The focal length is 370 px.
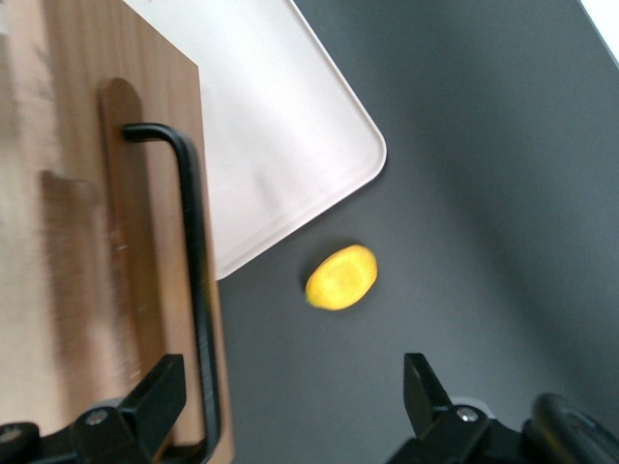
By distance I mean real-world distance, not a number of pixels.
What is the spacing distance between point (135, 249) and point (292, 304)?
10.94 inches

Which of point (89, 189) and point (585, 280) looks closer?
point (89, 189)

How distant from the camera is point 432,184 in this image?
1.340ft

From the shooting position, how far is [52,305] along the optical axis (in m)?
0.136

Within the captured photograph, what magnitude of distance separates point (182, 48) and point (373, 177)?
26.3cm

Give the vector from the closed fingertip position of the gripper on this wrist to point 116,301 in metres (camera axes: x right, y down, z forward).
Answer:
(-0.079, -0.022, 0.012)

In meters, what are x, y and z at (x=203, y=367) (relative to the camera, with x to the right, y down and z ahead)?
(-0.053, 0.066, 0.179)

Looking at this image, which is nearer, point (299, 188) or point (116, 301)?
point (116, 301)

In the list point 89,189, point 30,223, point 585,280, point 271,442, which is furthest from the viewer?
point 271,442

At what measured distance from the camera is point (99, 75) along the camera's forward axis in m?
0.169

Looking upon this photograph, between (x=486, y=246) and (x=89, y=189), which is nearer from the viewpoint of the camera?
(x=89, y=189)

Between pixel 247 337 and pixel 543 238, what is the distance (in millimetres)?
356

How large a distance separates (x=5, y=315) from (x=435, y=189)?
1.232 ft

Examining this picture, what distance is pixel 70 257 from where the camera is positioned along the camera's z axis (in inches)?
5.69

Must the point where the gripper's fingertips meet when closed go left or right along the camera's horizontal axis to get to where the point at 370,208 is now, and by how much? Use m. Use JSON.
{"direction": "right", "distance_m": 0.073}

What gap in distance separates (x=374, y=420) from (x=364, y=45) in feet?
1.415

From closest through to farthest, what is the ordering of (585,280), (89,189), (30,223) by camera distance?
(30,223) < (89,189) < (585,280)

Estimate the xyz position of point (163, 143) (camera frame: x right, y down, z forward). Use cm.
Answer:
(-9.1, -5.4, 22.5)

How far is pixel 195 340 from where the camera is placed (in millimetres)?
181

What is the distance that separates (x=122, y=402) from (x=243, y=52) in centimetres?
39.8

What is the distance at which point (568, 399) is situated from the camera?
416mm

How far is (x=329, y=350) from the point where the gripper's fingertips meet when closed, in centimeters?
30.4

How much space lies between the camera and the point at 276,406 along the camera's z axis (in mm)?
461

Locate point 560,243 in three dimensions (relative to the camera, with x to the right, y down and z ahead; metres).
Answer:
(0.266, 0.012, 0.399)

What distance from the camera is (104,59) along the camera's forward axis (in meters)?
0.176

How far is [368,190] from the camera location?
1.370 feet

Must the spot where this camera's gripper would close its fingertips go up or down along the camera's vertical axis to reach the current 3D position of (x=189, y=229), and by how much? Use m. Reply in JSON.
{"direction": "up", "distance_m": 0.055}
